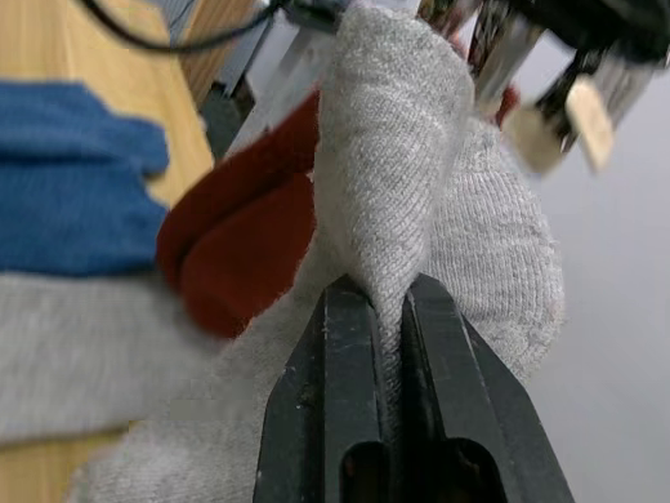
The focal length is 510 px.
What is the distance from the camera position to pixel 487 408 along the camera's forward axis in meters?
0.063

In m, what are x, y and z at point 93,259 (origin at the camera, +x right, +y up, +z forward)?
(-0.123, -0.004, 0.255)

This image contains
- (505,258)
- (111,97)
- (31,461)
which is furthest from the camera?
(111,97)

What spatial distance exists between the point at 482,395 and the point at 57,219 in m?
0.255

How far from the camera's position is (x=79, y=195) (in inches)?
10.94

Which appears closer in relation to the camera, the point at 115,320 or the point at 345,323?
the point at 345,323

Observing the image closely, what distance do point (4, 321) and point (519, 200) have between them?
21.8cm

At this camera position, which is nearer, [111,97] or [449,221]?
[449,221]

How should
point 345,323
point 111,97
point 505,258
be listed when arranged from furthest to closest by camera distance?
point 111,97, point 505,258, point 345,323

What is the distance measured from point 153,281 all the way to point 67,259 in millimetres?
45

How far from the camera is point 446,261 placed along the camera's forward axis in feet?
0.336

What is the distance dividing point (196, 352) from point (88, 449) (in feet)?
0.220

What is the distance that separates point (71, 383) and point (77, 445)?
2.6 cm

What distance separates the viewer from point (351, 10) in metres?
0.106

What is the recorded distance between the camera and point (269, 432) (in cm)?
6.4

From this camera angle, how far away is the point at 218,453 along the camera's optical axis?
0.094 metres

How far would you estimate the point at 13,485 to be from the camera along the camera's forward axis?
0.628 ft

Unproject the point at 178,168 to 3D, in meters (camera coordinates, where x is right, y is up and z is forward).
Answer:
(-0.112, 0.060, 0.359)

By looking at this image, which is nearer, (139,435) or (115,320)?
(139,435)

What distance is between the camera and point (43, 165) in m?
0.280

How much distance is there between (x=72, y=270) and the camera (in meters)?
0.248

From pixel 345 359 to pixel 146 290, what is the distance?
0.225 metres

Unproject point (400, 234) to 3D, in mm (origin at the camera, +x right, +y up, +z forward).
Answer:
(11, 3, 87)
